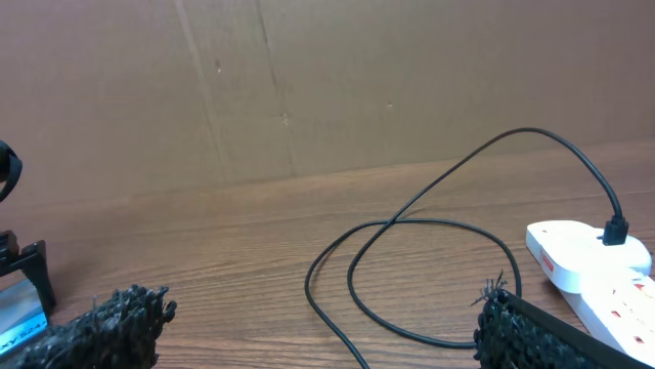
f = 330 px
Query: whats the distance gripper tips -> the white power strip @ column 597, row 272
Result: 27.2 centimeters
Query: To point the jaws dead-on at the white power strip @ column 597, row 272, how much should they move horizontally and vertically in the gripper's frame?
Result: right by 21.3 centimeters, down by 10.0 centimeters
